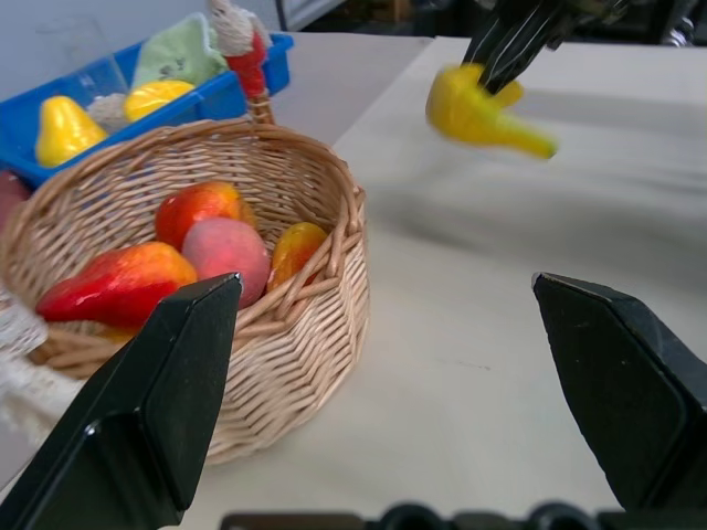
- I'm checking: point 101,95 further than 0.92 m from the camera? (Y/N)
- N
